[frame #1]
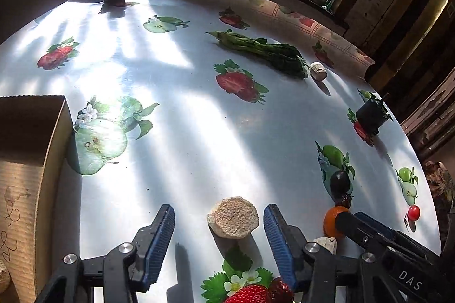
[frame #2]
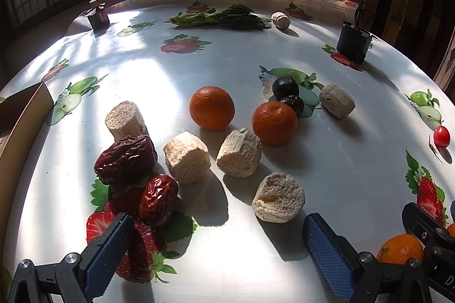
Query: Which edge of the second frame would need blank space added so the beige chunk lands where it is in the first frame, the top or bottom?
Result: Top
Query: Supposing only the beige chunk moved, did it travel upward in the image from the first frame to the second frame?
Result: Yes
